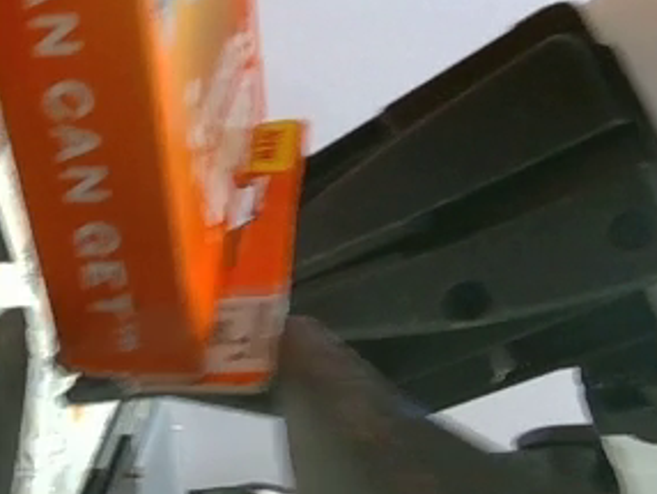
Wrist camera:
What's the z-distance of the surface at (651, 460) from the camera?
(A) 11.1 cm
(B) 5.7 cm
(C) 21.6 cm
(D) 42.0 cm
(D)
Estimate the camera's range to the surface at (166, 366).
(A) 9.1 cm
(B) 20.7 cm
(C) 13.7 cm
(C)
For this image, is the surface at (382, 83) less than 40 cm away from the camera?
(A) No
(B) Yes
(A)
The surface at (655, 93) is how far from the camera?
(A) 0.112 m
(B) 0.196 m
(B)
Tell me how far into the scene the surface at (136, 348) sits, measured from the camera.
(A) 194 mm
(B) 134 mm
(B)
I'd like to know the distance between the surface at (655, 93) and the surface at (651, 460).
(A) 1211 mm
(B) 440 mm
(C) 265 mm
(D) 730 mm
(C)
